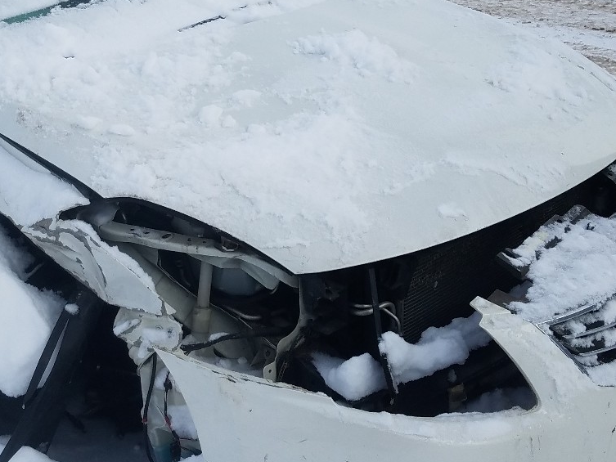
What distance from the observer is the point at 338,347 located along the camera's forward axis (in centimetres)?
228

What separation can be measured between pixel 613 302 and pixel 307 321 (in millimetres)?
683

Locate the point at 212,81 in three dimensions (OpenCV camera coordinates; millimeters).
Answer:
(-262, -410, 2525)

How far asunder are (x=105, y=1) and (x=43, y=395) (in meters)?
1.31

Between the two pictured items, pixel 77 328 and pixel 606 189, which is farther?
pixel 606 189

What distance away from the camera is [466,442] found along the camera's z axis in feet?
6.21

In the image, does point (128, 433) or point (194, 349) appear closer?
point (194, 349)

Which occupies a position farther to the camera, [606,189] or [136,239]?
[606,189]

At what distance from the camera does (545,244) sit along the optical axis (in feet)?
7.64

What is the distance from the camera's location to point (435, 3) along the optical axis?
351cm

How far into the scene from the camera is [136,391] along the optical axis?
2.65 m

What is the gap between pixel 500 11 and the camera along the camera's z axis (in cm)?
870

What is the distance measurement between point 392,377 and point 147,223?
2.19ft

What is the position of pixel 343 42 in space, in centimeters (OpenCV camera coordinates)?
(11, -57, 281)

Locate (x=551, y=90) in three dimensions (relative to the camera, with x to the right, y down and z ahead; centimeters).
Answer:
(70, -41, 276)

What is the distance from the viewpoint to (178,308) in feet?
7.08

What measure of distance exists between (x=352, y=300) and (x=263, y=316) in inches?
8.5

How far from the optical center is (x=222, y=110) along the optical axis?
2368 millimetres

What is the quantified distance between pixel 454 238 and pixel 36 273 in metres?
1.08

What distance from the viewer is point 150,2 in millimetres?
2984

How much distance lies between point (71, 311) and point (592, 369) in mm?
1223
